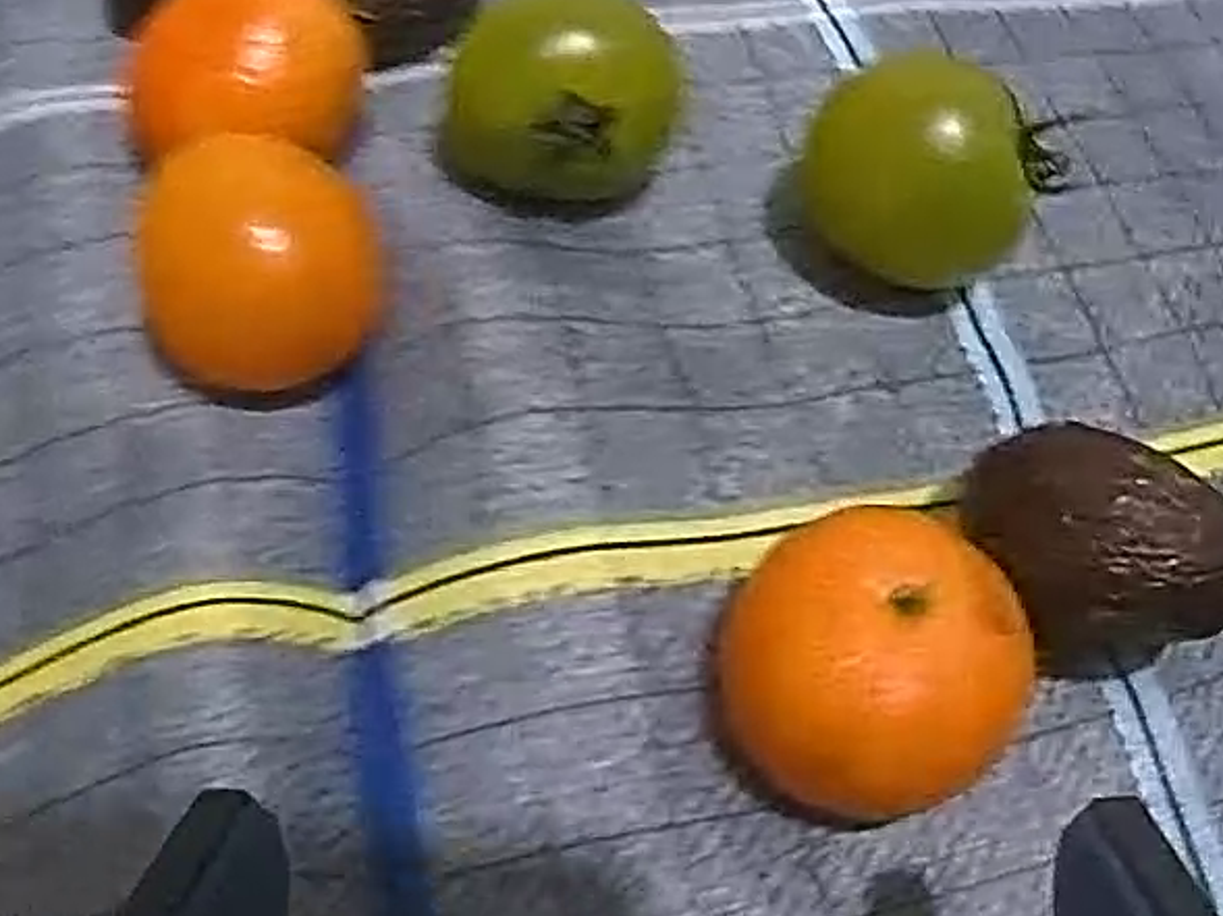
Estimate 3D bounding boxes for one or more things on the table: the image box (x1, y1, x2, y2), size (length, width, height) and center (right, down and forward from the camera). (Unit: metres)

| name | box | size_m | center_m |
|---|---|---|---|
| orange fruit | [714, 507, 1036, 823] | [0.034, 0.034, 0.026] | [0.030, 0.028, 0.151] |
| orange fruit | [133, 133, 384, 395] | [0.034, 0.030, 0.029] | [-0.050, -0.023, 0.177] |
| green tomato | [799, 50, 1057, 291] | [0.033, 0.029, 0.032] | [0.046, -0.040, 0.189] |

